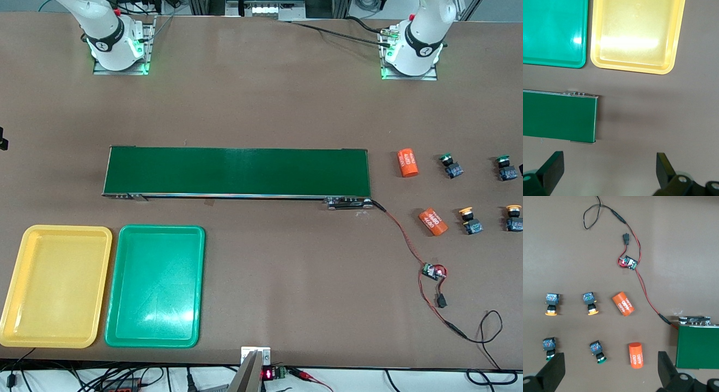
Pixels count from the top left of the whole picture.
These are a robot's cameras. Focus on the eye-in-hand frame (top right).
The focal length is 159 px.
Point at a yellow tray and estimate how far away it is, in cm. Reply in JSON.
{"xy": [631, 67], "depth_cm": 50.8}
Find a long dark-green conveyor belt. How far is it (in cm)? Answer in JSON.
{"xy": [543, 116], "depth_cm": 50.2}
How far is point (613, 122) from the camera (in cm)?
57.3
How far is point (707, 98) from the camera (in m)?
0.542
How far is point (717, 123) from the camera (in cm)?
56.1
